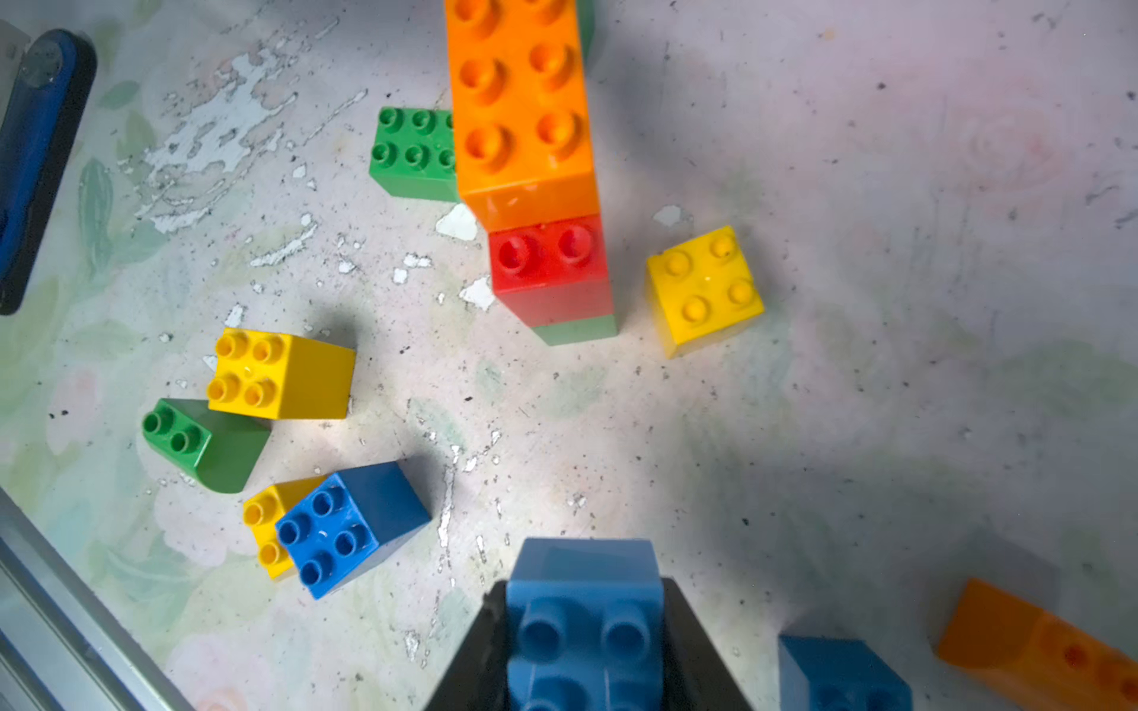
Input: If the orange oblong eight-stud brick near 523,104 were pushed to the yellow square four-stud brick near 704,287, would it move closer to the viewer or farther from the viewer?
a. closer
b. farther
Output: b
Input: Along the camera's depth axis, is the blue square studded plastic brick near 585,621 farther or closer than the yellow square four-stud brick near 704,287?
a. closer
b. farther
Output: a
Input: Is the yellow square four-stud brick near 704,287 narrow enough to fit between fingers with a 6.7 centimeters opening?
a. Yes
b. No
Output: a
